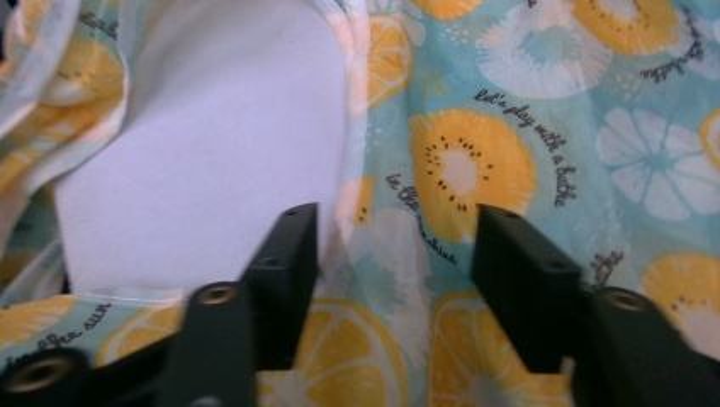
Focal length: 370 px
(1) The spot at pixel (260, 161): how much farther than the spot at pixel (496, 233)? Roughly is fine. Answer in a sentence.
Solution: Depth difference is 0.05 metres.
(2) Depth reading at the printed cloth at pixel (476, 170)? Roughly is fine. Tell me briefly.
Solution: Roughly 0.11 metres from the viewpoint.
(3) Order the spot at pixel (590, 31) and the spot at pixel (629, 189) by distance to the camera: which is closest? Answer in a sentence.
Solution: The spot at pixel (629, 189) is in front.
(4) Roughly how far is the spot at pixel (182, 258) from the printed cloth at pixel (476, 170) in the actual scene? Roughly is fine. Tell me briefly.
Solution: Looks like 0.09 metres.
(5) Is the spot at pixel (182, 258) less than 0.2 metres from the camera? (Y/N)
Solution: Y
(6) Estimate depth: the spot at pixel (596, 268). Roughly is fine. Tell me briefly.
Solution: 0.09 metres, roughly.
